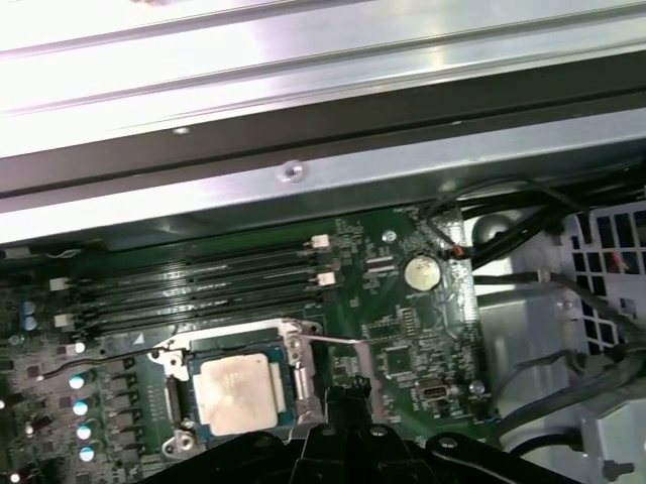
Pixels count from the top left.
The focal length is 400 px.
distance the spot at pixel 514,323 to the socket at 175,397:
212 millimetres.
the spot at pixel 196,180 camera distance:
87 millimetres.
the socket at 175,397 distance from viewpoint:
235 millimetres.
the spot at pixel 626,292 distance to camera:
202 millimetres.
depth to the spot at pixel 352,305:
237 millimetres.
